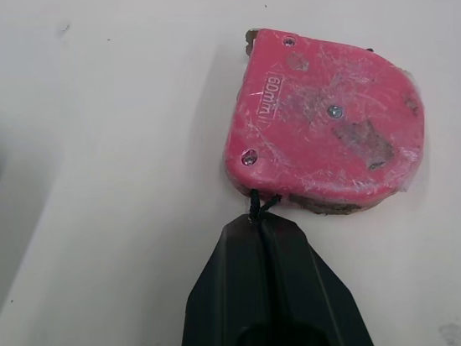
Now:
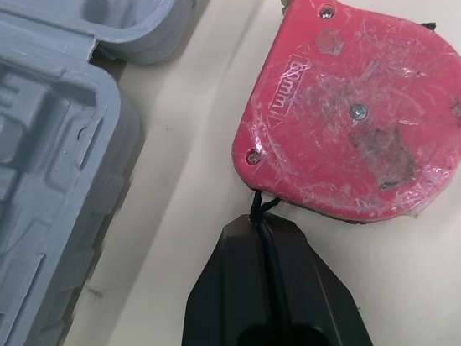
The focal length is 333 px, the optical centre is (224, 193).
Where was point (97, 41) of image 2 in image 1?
out of view
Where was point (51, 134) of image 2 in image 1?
out of view
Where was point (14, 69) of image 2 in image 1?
out of view
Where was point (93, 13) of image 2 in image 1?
out of view
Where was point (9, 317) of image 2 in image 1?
out of view
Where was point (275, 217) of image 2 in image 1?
on the gripper
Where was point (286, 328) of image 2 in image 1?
on the gripper
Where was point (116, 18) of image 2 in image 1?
out of view
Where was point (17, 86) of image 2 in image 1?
out of view
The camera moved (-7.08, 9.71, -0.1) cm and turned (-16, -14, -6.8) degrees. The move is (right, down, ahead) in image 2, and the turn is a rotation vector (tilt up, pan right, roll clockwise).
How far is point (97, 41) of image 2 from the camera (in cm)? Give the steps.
In image 1: out of view, so can't triangulate
Estimated depth ≈ 10.2 cm
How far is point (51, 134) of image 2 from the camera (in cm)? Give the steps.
In image 1: out of view, so can't triangulate
Estimated depth ≈ 11.1 cm
